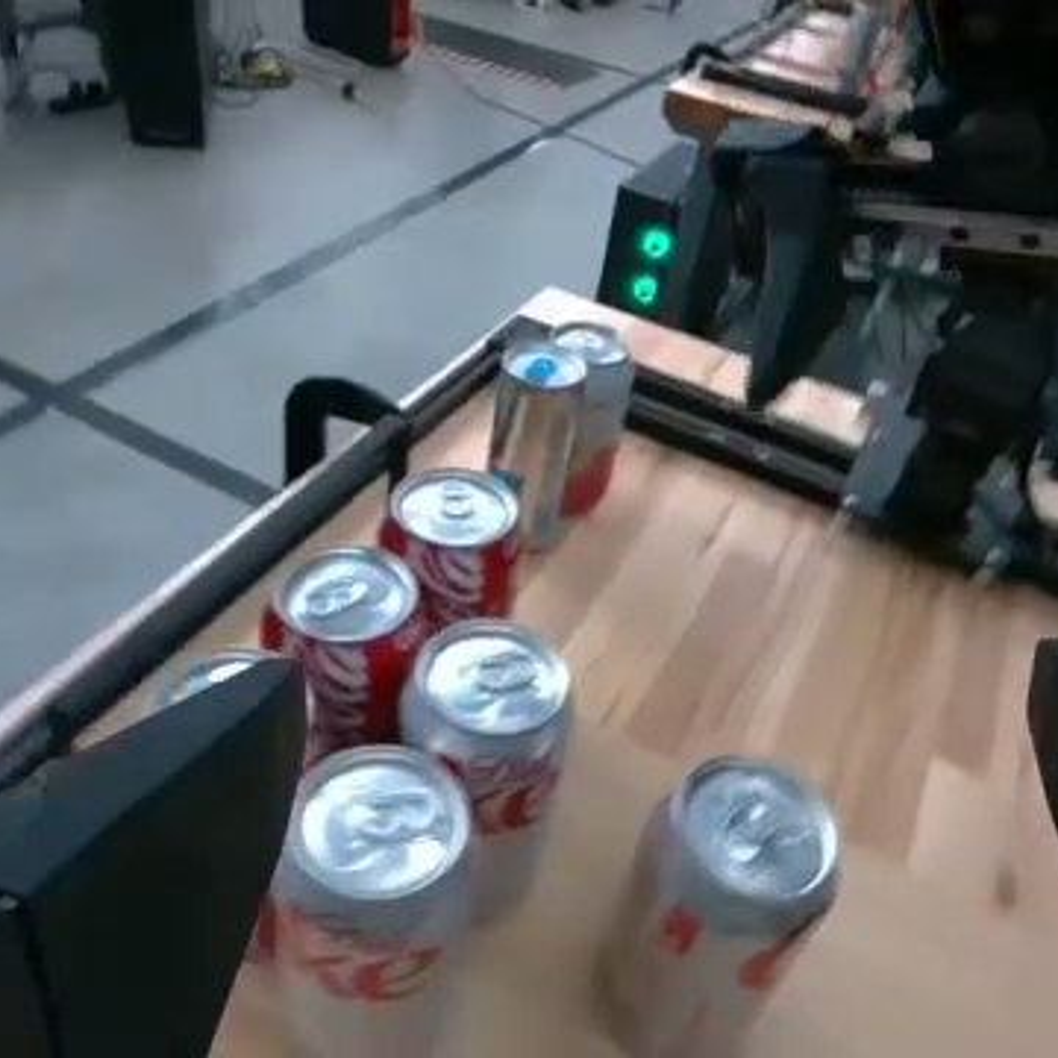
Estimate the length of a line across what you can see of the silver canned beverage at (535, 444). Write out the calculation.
Physical size ≈ 5.3 cm
Edge pixels: (493, 439), (574, 450)
Apparent size = sqrt((574 - 493)^2 + (450 - 439)^2) = 82 px
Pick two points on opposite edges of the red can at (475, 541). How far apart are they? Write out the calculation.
Physical size ≈ 5.0 cm
Edge pixels: (401, 556), (516, 533)
Apparent size = sqrt((516 - 401)^2 + (556 - 533)^2) = 117 px
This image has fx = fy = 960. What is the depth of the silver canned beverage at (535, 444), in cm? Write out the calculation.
Distance from the camera = focal length * physical size / apparent size = 960 * 5.3 / 82 = 62.0 cm
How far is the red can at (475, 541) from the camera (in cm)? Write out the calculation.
Distance from the camera = focal length * physical size / apparent size = 960 * 5.0 / 117 = 41.0 cm
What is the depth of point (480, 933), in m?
0.40
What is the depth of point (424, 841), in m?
0.29
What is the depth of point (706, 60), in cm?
181.3
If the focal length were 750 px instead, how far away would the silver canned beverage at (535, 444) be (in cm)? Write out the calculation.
Distance from the camera = focal length * physical size / apparent size = 750 * 5.3 / 82 = 48.5 cm
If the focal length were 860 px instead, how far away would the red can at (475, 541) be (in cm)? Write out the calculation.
Distance from the camera = focal length * physical size / apparent size = 860 * 5.0 / 117 = 36.8 cm
